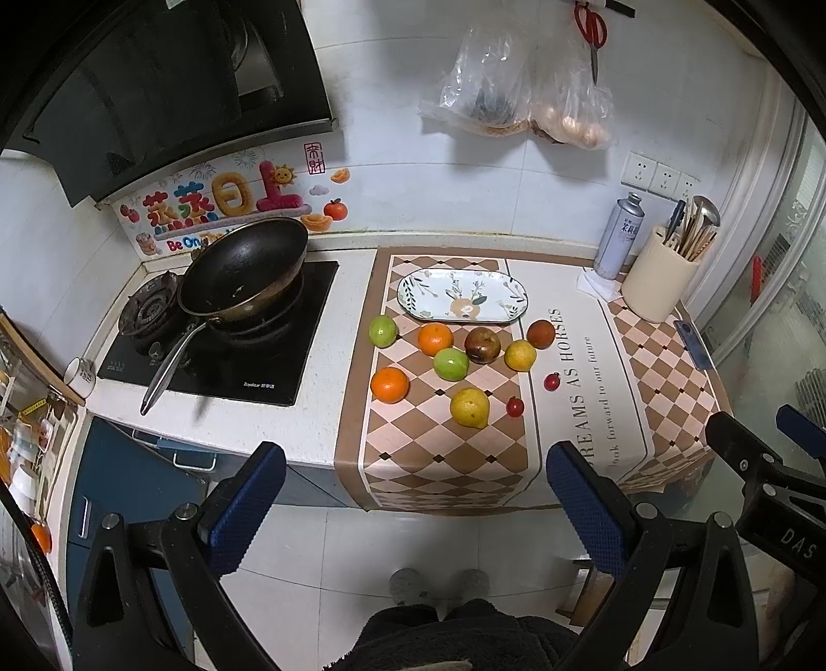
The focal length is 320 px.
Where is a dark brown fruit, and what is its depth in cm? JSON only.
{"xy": [483, 345], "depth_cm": 53.5}
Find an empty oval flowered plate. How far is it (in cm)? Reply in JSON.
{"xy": [462, 296], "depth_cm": 66.9}
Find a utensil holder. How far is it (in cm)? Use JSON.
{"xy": [661, 279], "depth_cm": 54.3}
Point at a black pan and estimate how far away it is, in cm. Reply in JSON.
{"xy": [243, 269], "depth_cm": 65.7}
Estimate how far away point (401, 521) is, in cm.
107.5
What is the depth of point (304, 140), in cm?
55.6
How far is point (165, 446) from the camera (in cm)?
49.2
